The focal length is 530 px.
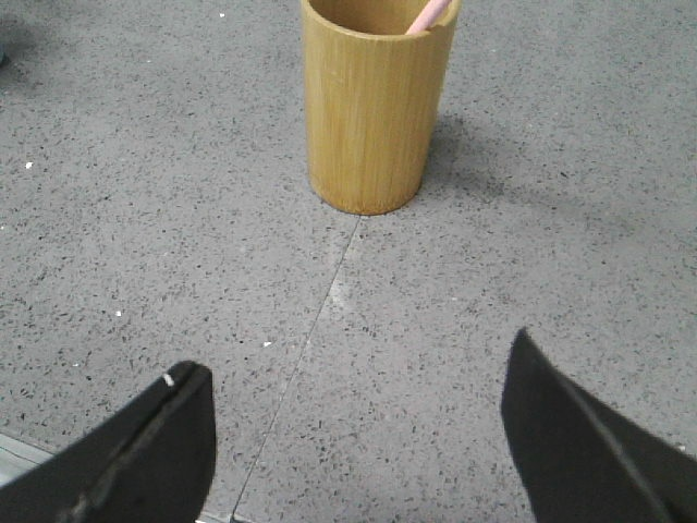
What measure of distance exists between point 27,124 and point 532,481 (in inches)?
16.75

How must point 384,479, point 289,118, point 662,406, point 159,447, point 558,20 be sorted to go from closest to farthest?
point 159,447 → point 384,479 → point 662,406 → point 289,118 → point 558,20

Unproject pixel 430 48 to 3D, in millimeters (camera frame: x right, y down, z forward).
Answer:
(42, -97, 262)

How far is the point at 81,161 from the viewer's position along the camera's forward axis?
38.0cm

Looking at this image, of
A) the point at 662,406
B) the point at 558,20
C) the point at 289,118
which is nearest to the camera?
the point at 662,406

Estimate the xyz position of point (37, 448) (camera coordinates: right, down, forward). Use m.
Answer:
(-0.152, 0.098, 0.267)

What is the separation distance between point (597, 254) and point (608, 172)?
7.6cm

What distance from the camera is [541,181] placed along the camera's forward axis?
1.235 feet

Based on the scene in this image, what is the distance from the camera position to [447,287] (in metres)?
0.325

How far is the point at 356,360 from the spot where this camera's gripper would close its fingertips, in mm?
182

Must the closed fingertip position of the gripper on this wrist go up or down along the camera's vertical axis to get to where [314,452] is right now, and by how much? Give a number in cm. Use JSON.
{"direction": "down", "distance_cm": 6.9}

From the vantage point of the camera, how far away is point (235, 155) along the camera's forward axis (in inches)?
15.23

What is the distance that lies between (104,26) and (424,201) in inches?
13.03

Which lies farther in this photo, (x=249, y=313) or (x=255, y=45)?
(x=255, y=45)

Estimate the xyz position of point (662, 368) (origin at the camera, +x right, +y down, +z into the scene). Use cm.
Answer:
(17.4, 6.6, 29.6)

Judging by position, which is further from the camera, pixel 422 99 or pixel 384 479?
pixel 422 99

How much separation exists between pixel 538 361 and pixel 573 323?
0.743 ft

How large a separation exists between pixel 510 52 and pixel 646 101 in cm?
11.6

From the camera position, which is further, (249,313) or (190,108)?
(190,108)

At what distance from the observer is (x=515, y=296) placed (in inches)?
12.65

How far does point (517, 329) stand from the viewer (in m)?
0.309

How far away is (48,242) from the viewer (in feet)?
1.114

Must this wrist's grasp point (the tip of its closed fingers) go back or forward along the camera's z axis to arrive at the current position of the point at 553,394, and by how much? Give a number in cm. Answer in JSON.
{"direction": "back", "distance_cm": 2.4}

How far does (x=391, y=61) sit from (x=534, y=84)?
0.226 m

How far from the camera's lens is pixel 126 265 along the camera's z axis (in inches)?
12.99

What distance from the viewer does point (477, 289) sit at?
324mm

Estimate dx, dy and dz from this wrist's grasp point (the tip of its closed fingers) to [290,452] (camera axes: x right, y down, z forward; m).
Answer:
(-0.030, 0.069, 0.151)
